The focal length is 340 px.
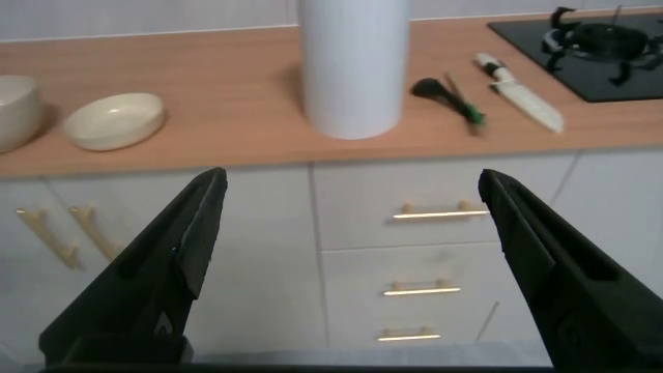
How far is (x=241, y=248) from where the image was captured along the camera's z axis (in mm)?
610

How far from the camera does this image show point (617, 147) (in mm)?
486

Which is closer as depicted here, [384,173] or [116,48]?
[384,173]

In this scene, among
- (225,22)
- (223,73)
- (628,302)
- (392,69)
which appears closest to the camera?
(628,302)

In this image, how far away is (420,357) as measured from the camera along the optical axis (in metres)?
0.963

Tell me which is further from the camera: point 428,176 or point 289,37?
point 289,37

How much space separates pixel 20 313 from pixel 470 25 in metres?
1.288

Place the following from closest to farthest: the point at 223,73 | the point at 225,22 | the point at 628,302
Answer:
the point at 628,302 < the point at 223,73 < the point at 225,22

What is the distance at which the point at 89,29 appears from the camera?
909 mm

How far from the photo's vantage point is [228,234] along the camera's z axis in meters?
0.584

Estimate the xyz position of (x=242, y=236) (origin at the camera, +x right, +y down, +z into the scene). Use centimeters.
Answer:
(-15.2, 9.2, 58.9)

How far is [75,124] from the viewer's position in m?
0.497

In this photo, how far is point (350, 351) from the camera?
3.097ft

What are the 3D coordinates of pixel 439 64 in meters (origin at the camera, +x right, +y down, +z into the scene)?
(0.211, -0.230, 0.653)

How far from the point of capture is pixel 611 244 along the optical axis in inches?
25.17

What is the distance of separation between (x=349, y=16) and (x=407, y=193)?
0.904ft

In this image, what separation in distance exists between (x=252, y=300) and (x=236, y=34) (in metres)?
0.662

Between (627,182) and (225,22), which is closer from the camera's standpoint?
(627,182)

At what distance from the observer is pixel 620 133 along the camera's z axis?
47.8 centimetres

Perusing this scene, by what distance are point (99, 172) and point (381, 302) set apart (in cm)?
59.2

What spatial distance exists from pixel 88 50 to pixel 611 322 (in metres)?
1.079

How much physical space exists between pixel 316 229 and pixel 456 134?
271 millimetres

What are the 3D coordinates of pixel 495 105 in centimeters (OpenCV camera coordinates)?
(26.3, -12.5, 53.7)
